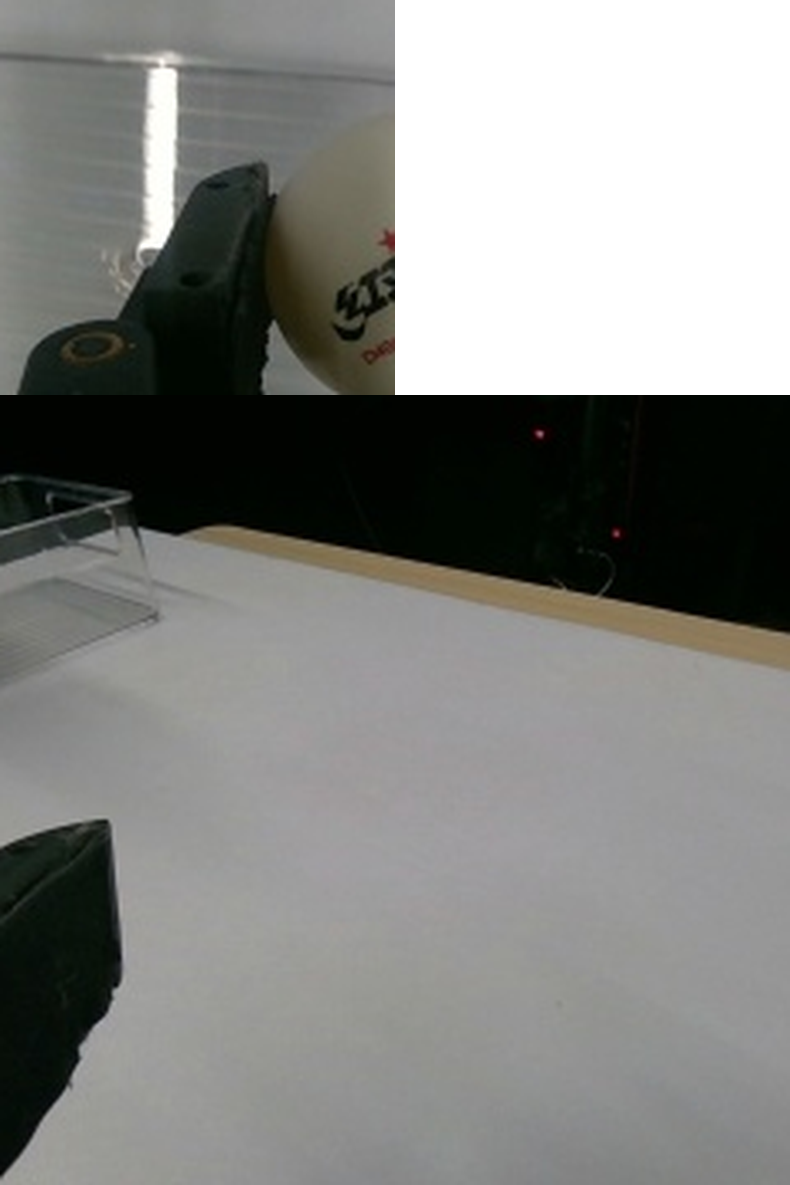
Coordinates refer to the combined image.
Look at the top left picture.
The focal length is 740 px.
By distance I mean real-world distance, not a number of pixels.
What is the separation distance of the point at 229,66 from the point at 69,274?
9.8cm

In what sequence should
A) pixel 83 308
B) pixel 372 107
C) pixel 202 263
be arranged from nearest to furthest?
pixel 202 263 < pixel 372 107 < pixel 83 308

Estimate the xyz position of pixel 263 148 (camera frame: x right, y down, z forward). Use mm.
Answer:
(22, -16, 243)

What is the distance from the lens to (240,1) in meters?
0.233

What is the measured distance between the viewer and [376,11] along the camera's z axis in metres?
0.220

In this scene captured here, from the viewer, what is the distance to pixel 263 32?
23.3 centimetres

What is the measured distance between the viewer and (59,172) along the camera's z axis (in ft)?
0.883

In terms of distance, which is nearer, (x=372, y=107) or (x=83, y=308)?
(x=372, y=107)

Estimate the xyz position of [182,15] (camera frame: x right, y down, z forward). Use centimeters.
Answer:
(-0.4, -5.8, 24.0)

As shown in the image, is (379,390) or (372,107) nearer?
(379,390)

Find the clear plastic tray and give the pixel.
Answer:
(49, 229)

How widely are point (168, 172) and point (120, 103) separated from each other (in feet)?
0.090

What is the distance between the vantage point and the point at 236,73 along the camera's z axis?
0.239 metres

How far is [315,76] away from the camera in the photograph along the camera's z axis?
23.2 cm

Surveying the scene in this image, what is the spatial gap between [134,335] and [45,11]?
0.201 m

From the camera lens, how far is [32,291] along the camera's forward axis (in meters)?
0.287

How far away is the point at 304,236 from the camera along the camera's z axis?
87 millimetres

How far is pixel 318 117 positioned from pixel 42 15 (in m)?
0.097
